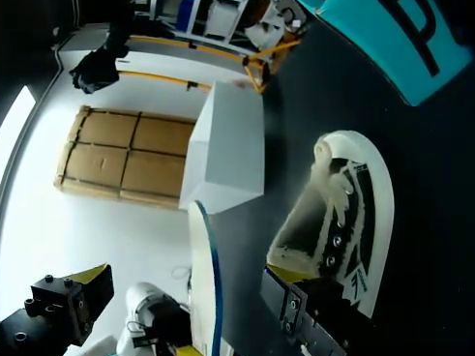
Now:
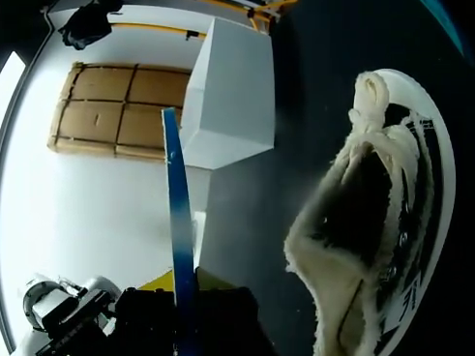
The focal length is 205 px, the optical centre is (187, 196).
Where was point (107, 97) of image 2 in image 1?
[113, 142]
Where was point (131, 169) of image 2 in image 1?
[133, 213]
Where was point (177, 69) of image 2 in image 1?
[178, 118]
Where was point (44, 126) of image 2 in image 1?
[51, 164]
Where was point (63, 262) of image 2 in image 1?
hidden
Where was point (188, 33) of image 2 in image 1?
[188, 84]
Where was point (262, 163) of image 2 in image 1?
[255, 206]
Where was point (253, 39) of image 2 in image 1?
[248, 100]
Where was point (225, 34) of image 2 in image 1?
[225, 97]
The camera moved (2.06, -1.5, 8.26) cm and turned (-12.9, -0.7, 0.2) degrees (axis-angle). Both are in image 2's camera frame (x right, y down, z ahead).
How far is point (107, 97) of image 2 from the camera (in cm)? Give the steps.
In image 1: (113, 142)
Lens distortion: too large to triangulate
Estimated depth: about 138.5 cm
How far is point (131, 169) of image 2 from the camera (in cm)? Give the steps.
In image 1: (133, 213)
Lens distortion: small
Corrected for the turn = (133, 213) rotated by (12.9, 0.7, -0.2) degrees = (135, 167)
Parallax in x = 135 - 131 = 4 px, too small to triangulate
Estimated depth: about 151.8 cm
